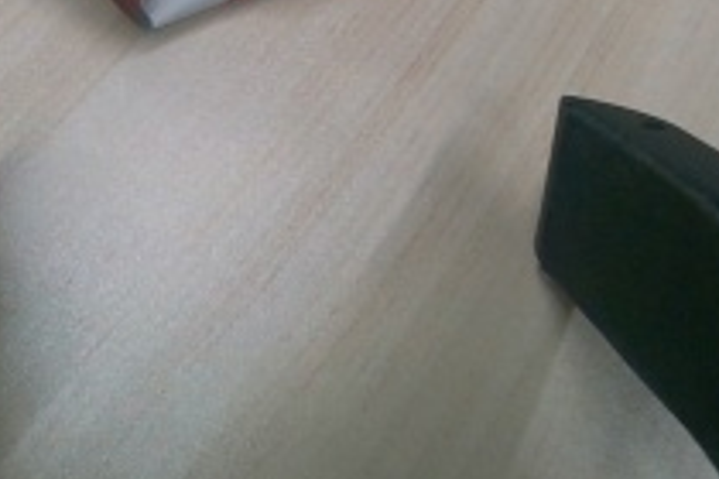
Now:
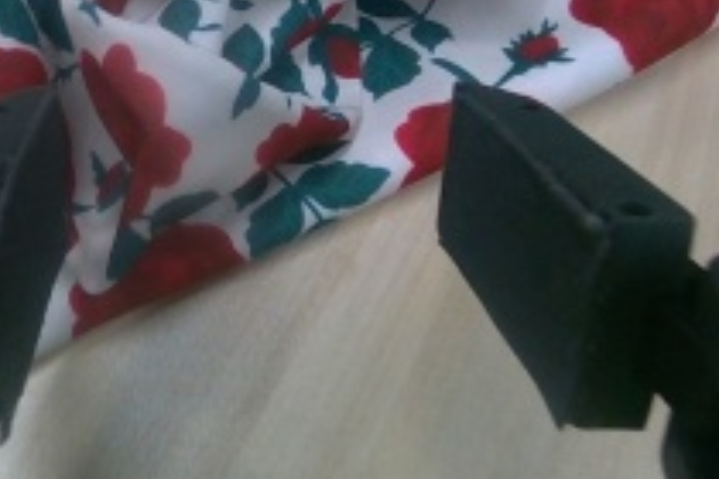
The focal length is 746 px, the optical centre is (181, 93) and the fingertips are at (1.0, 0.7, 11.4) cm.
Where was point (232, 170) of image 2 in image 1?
out of view
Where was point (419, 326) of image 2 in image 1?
[596, 13]
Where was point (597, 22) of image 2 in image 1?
out of view
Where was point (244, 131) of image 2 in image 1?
out of view
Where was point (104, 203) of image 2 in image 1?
out of view
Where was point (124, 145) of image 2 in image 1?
out of view
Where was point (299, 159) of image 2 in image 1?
out of view
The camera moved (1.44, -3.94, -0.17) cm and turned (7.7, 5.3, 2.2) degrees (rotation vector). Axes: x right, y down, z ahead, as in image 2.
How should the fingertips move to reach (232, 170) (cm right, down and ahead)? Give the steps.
Match in image 1: out of view, so can't triangulate
Estimated depth ≈ 12.7 cm
Right of the camera = (x - centre x) × depth / focal length = (232 - 181) × 12.7 / 746 = 0.9 cm
Down from the camera = (y - centre y) × depth / focal length = (170 - 93) × 12.7 / 746 = 1.3 cm
From the fingertips = (right, down, depth) - fingertips = (0.9, 1.3, 12.7) - (1.0, 0.7, 11.4) = (-0.1, 0.6, 1.3) cm
If I closed now, would that point be between the fingertips? maybe
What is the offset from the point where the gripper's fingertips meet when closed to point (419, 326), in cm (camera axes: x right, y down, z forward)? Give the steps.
Match in image 1: (596, 13)
Lens distortion: small
With the camera's turn undone = (596, 13) rotated by (-7.7, -5.3, -2.2) degrees = (506, 101)
Disparity in y = 101 - 326 = -225 px
Pixels from centre = 101 - 93 = 8 px
Depth = (focal length × move down - pixels from centre × move ahead) / disparity = (746 × (-3.94) - 8 × (-0.17)) / (-225) = (-2939.24 - (-1.36)) / (-225) = -2937.88 / (-225) = 13.1 cm
Right of the camera = (x - centre x) × depth / focal length = (419 - 181) × 13.1 / 746 = 4.2 cm
Down from the camera = (y - centre y) × depth / focal length = (326 - 93) × 13.1 / 746 = 4.1 cm
From the fingertips = (right, down, depth) - fingertips = (4.2, 4.1, 13.1) - (1.0, 0.7, 11.4) = (3.2, 3.4, 1.7) cm
If I closed now, would that point be between the fingertips? no
